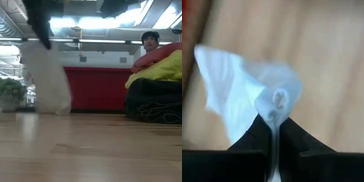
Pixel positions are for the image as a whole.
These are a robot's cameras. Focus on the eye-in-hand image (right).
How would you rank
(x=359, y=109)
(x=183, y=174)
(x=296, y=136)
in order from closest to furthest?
1. (x=183, y=174)
2. (x=296, y=136)
3. (x=359, y=109)

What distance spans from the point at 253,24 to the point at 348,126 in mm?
265

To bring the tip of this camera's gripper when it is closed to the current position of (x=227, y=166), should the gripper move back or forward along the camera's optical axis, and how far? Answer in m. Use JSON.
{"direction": "back", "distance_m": 0.076}

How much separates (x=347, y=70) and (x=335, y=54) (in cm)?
3.6

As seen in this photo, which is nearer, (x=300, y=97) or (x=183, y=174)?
(x=183, y=174)

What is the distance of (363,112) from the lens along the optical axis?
29.1 centimetres

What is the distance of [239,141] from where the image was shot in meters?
0.065

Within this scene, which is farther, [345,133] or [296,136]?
[345,133]

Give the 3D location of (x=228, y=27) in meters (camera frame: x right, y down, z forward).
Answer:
(-0.097, -0.138, 0.347)

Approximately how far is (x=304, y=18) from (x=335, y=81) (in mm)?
134

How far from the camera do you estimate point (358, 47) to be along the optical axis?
11.85 inches

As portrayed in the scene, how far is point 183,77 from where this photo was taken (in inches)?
13.69

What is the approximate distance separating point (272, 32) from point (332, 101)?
175mm

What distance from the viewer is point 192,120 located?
13.61 inches

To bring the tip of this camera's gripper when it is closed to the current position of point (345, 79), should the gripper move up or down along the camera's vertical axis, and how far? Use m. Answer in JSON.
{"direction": "up", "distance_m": 0.040}

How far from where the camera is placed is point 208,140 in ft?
1.102

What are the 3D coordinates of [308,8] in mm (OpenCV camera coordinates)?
(67, -156, 321)

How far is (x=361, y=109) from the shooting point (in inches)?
11.50

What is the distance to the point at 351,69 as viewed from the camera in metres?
0.300

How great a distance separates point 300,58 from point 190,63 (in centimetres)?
23.6

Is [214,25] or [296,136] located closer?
[296,136]

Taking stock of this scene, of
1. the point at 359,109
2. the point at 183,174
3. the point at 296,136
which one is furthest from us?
the point at 359,109

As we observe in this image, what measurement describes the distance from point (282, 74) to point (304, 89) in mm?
48

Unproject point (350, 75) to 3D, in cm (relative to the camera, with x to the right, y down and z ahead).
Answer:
(13.3, -2.8, 29.9)

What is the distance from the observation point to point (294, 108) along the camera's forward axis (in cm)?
31.1

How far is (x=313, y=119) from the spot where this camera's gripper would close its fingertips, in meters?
0.210

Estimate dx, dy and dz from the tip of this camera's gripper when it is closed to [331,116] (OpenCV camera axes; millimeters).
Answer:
(103, 25, 189)
